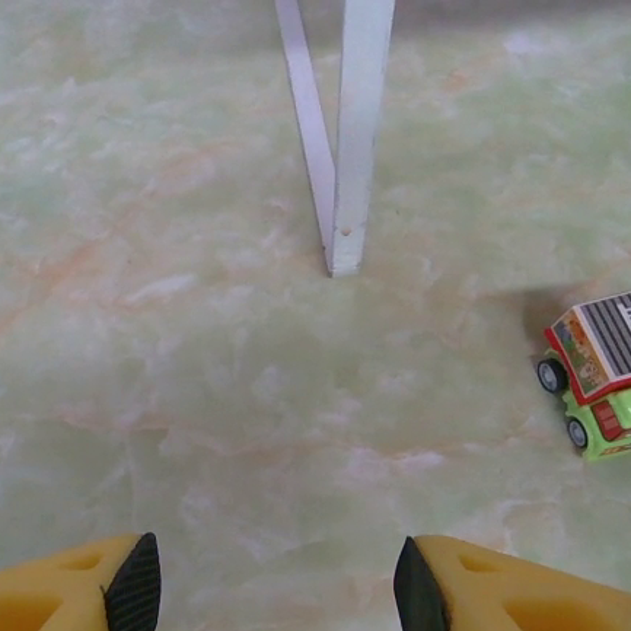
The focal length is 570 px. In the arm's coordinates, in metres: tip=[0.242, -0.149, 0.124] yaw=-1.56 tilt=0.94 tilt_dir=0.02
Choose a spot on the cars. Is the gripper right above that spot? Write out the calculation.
Cars: at (608, 383)
Where the gripper would land: (284, 571)
Offset right in the image ≈ 0.104 m
Offset up in the image ≈ 0.054 m
Image right, in the arm's axes = (cos(yaw), sin(yaw)) = (cos(-1.56), sin(-1.56)) = (0.011, -1.000)
Image up, in the arm's axes = (-sin(yaw), cos(yaw)) = (1.000, 0.011)
Move = offset right · image right + offset up · image up = 0.104 · (0.011, -1.000) + 0.054 · (1.000, 0.011) = (0.055, -0.103) m
Goal = tip + move = (0.242, -0.149) + (0.055, -0.103) = (0.297, -0.252) m
Distance to move = √(0.055² + (-0.103)²) = 0.117 m
Lined up (within 0.02 m)? 0.117 ≥ 0.02, so no
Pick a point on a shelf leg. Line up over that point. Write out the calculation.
Shelf leg: at (347, 144)
Where the gripper would land: (284, 571)
Offset right in the image ≈ 0.019 m
Offset up in the image ≈ 0.112 m
Image right, in the arm's axes = (cos(yaw), sin(yaw)) = (cos(-1.56), sin(-1.56)) = (0.011, -1.000)
Image up, in the arm's axes = (-sin(yaw), cos(yaw)) = (1.000, 0.011)
Move = offset right · image right + offset up · image up = 0.019 · (0.011, -1.000) + 0.112 · (1.000, 0.011) = (0.112, -0.018) m
Goal = tip + move = (0.242, -0.149) + (0.112, -0.018) = (0.354, -0.167) m
Distance to move = √(0.112² + (-0.018)²) = 0.113 m
Lined up before moving (within 0.02 m)? 0.113 ≥ 0.02, so no
